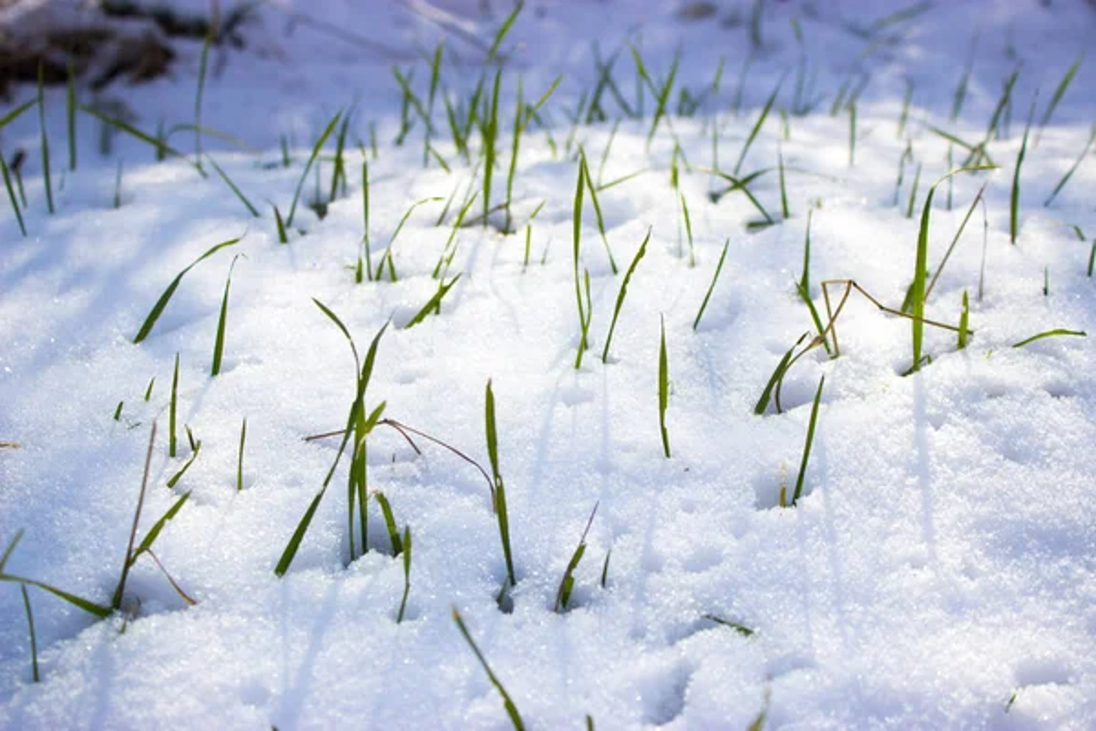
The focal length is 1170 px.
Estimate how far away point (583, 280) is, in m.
0.62
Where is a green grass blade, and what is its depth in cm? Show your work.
Pixel: (44, 136)
Endpoints: (39, 61), (50, 212)
Size in the image = √((50 − 39)² + (212 − 61)²) = 151 px
Physical size ≈ 8.7 cm
Distance from the camera = focal length × physical size / size in the image = 1170 × 8.7 / 151 = 67.4 cm
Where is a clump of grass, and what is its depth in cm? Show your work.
Pixel: (358, 450)
Endpoints: (282, 574), (384, 326)
Size in the image = √((384 − 282)² + (574 − 326)²) = 268 px
Physical size ≈ 10.6 cm
Distance from the camera = focal length × physical size / size in the image = 1170 × 10.6 / 268 = 46.3 cm
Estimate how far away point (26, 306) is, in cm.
58.4
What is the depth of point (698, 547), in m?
0.46
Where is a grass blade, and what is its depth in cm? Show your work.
Pixel: (663, 390)
Endpoints: (662, 318), (667, 457)
Size in the image = √((667 − 662)² + (457 − 318)²) = 139 px
Physical size ≈ 5.9 cm
Distance from the camera = focal length × physical size / size in the image = 1170 × 5.9 / 139 = 49.7 cm
